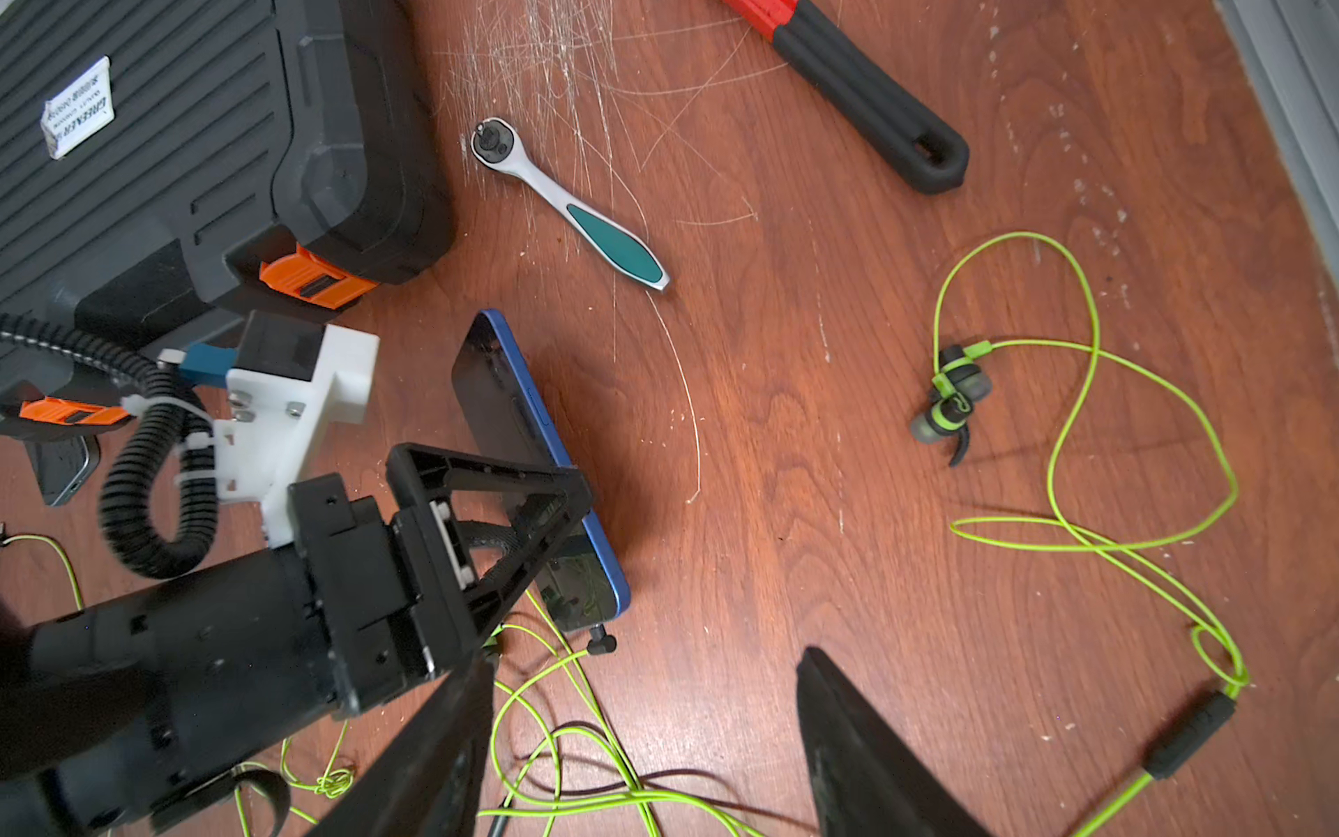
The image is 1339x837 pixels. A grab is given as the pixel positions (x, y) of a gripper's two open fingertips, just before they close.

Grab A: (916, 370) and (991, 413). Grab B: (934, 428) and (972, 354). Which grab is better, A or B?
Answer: A

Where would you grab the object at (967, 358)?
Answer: [[909, 360], [997, 423]]

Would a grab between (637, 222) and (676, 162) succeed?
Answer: No

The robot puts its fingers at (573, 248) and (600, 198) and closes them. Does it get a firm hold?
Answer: Yes

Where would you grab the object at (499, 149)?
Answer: [[556, 239], [592, 184]]

